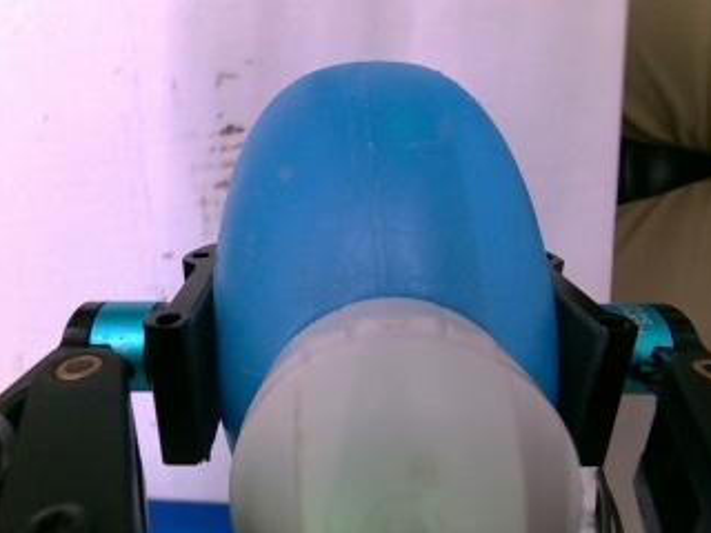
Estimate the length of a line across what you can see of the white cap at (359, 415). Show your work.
True span: about 3.9 cm
Endpoints: (249, 415), (556, 415)
Span in the image = 556 - 249 = 307 px
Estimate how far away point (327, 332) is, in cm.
6.8
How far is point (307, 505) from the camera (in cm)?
5.3
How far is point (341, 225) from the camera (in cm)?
8.2
